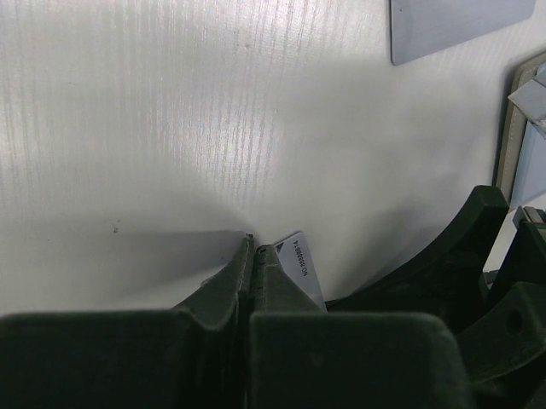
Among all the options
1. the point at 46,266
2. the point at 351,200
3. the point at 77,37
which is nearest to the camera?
the point at 77,37

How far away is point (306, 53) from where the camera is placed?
12.4 cm

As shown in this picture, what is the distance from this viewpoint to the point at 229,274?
0.103 m

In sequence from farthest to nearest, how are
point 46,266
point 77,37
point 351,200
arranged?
1. point 351,200
2. point 46,266
3. point 77,37

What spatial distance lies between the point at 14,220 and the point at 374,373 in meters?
0.122

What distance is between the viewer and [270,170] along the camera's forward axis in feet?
0.457

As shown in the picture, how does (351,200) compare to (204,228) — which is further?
(351,200)

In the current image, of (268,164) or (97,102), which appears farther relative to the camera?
(268,164)

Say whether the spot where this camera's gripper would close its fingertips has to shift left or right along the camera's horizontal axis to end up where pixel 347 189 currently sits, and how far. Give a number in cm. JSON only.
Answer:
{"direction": "right", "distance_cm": 4.1}

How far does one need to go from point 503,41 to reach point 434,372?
0.192 m

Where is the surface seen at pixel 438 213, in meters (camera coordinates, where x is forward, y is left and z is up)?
(0.201, -0.099, -0.003)

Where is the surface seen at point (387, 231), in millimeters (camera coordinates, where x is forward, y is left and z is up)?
(188, -64, -13)

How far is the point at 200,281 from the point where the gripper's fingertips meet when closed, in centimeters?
3.0

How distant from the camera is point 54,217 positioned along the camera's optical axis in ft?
0.368

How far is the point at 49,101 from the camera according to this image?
9.8 centimetres

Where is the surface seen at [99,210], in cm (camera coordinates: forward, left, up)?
(11.7, 6.2, 0.0)

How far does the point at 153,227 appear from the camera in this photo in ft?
0.422

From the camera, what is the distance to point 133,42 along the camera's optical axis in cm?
10.0

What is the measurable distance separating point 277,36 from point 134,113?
5.6 centimetres

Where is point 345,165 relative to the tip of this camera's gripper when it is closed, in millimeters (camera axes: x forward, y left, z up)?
(6, -39, 39)

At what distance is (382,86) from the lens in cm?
14.5

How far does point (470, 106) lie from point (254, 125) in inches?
4.74

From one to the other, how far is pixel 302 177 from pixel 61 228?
9.4 cm

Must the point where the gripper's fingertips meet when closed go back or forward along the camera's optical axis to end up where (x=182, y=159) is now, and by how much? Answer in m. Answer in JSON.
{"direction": "back", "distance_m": 0.027}

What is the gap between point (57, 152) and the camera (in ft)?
0.342

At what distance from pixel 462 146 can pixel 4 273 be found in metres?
0.217

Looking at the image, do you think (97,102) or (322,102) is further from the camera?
(322,102)
